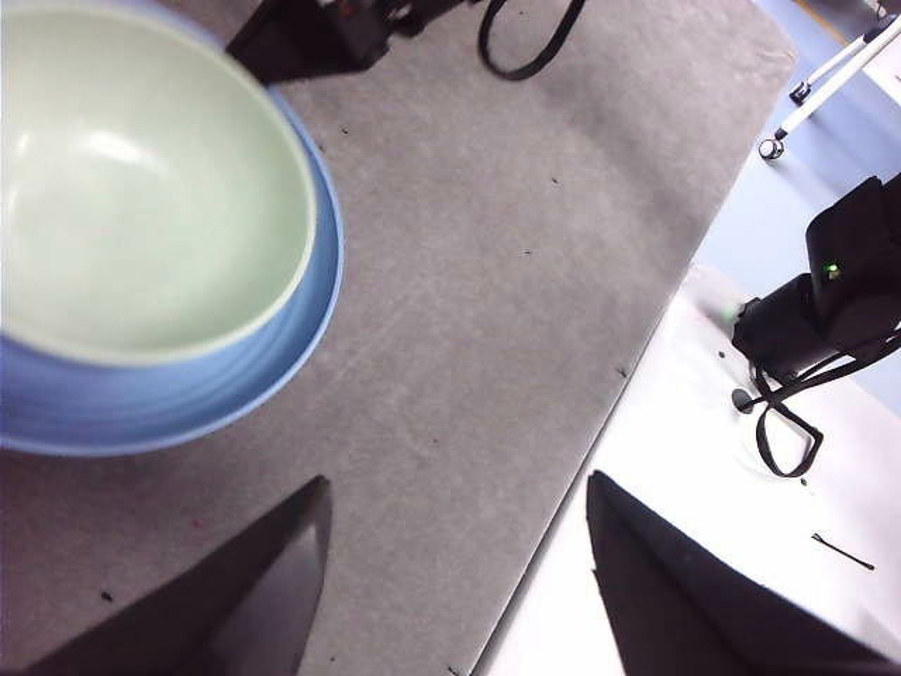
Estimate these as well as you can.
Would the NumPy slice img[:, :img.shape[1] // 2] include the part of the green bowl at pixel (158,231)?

yes

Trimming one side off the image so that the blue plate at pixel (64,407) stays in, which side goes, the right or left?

right

